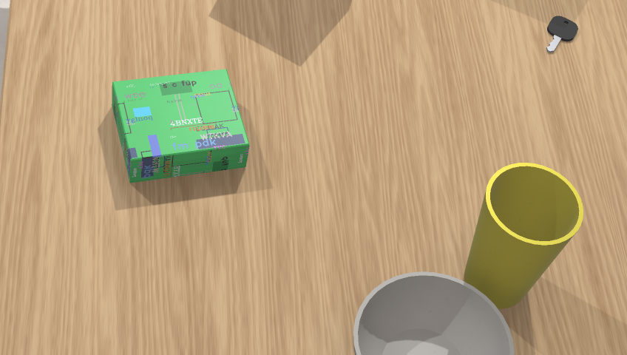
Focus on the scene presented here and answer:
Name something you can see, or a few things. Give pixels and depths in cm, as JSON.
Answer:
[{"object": "box", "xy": [179, 125], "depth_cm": 89.6}, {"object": "key", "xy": [560, 31], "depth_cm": 104.9}]

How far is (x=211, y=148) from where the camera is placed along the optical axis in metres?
0.888

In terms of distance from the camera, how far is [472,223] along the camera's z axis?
918mm

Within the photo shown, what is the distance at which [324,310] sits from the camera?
85.5 cm

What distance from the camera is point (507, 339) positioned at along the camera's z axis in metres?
0.819

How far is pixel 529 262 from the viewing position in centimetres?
81.3

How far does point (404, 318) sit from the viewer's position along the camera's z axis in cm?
85.0

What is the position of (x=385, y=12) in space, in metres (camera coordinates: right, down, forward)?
(0.061, -0.140, 1.036)

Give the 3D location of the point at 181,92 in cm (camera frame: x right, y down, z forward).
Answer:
(-9.8, -6.3, 91.4)

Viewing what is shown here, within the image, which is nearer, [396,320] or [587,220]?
[396,320]

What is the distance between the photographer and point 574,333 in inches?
34.41

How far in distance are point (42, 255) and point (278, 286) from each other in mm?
165

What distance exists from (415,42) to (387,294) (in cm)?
26.7

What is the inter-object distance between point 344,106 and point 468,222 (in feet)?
0.451

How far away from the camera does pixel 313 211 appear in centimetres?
90.3

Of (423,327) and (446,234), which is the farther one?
(446,234)

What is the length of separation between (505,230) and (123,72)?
33.7cm
